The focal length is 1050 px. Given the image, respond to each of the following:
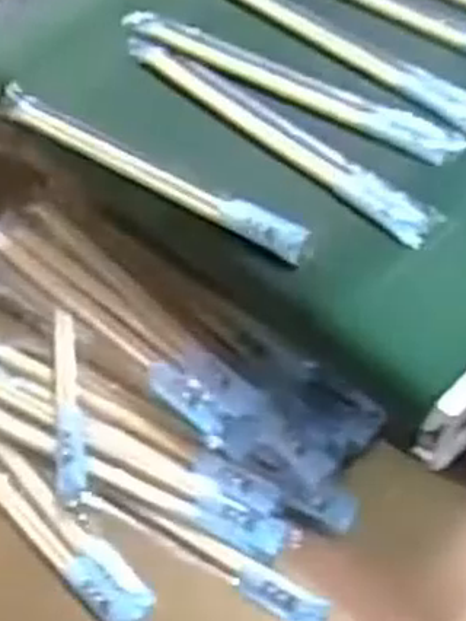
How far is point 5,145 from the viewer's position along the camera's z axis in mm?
770

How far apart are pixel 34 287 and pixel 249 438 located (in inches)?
6.74

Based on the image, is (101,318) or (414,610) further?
(101,318)

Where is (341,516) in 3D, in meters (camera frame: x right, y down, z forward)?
(0.059, 0.113, 0.569)

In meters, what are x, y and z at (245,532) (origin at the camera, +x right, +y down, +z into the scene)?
(0.007, 0.121, 0.571)

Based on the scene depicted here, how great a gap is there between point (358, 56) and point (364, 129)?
0.062 meters

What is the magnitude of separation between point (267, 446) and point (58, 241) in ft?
0.646

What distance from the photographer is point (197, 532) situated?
0.574 metres

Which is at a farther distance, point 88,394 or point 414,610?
point 88,394

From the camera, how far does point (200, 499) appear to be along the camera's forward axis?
0.580 meters

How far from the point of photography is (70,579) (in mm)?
569

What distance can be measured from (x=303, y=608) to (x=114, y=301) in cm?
21.7

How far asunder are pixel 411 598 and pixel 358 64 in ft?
1.015

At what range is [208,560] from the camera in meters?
0.569

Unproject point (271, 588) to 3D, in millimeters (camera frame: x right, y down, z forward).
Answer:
(21, 148, 558)

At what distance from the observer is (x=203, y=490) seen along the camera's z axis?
58.1 centimetres

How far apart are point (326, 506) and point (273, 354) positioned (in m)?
0.098

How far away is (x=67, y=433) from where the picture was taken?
0.599m

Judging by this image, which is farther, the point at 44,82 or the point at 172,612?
the point at 44,82

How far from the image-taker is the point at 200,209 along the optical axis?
57.0 cm

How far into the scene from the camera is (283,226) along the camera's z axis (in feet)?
1.796
